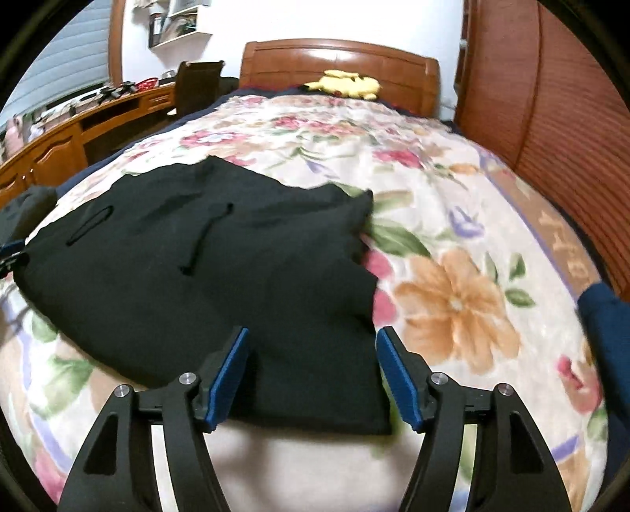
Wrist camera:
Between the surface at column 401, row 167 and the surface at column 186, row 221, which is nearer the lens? surface at column 186, row 221
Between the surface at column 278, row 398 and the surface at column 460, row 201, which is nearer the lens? surface at column 278, row 398
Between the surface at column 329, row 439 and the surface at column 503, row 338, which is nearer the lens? surface at column 329, row 439
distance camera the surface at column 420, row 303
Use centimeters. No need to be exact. 19
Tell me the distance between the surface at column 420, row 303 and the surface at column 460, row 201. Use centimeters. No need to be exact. 24
